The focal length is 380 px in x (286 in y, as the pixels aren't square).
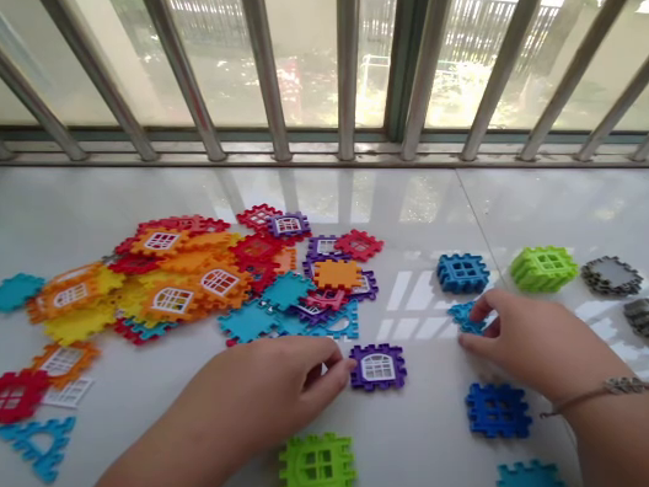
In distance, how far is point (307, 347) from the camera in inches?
11.49

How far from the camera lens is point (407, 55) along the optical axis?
1.650 feet

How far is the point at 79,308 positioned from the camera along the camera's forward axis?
407 mm

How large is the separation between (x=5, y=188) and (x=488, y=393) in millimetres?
739

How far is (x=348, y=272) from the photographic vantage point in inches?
16.84

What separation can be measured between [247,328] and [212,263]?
0.10 m

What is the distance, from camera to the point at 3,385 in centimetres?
37.7

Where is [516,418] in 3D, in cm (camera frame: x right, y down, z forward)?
(16.8, 20.2, 31.4)

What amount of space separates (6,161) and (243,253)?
0.45 m

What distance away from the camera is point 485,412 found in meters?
0.32

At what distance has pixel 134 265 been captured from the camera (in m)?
0.44

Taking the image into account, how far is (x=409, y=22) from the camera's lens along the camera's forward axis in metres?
0.47

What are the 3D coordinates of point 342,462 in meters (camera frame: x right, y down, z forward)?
(0.015, 0.223, 0.296)

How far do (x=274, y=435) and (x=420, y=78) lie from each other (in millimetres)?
521

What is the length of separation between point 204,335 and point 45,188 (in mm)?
440

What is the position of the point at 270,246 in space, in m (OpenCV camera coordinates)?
(-0.064, 0.005, 0.479)

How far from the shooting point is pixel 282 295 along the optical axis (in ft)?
1.37
